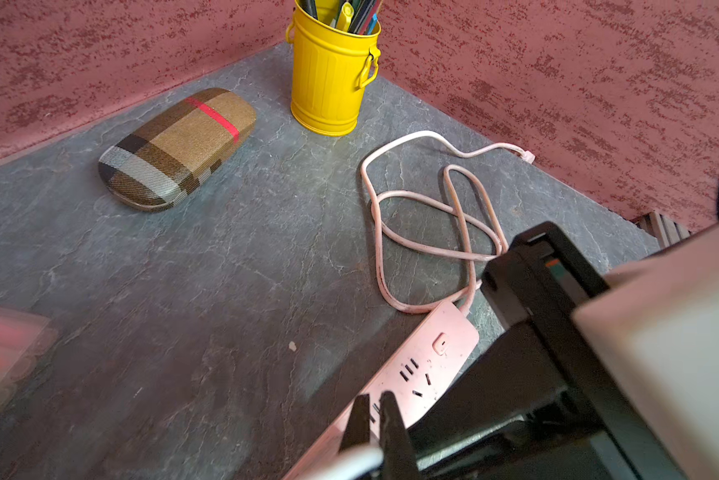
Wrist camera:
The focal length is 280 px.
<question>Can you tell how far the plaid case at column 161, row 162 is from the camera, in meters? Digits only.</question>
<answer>0.24</answer>
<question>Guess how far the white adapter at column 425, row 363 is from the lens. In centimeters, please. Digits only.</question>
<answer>22</answer>
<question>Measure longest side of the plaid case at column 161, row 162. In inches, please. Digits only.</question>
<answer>6</answer>
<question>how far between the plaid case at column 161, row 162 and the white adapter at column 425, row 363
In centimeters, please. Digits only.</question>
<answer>27</answer>
